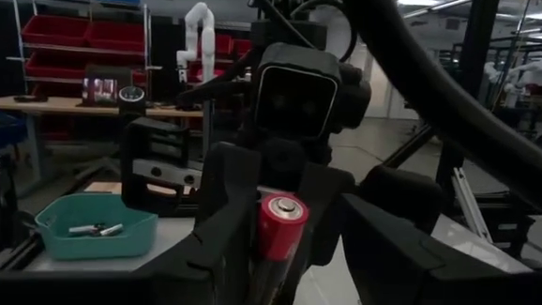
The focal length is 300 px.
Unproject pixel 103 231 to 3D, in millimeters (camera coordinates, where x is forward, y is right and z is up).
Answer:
(462, -260, -122)

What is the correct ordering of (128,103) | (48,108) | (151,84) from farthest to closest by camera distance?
(151,84), (48,108), (128,103)

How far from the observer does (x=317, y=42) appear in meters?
0.236

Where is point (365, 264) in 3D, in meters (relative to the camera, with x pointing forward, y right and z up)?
(0.084, 0.026, -0.031)

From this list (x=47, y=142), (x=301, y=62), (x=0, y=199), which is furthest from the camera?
(x=47, y=142)

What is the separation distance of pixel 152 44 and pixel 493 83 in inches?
193.31

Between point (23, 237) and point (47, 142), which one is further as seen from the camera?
point (47, 142)

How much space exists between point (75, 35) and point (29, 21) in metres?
0.399

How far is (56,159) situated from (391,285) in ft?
11.820

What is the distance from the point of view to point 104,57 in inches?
123.09

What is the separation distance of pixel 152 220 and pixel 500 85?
5.602 meters

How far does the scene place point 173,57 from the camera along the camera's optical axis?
3.357 m

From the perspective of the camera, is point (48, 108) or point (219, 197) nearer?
point (219, 197)

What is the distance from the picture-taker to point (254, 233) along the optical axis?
3.65 inches

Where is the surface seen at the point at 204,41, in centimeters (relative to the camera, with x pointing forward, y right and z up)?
(228.0, -49.9, 83.3)

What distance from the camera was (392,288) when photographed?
0.070m

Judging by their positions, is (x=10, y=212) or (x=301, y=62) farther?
(x=10, y=212)

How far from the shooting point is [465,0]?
15.029ft

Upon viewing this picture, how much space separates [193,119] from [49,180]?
1455 millimetres

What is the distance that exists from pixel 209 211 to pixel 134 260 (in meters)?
0.321

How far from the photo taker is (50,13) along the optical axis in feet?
10.036

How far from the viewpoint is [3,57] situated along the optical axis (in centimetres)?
296.4

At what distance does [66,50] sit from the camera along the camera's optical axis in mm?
2971
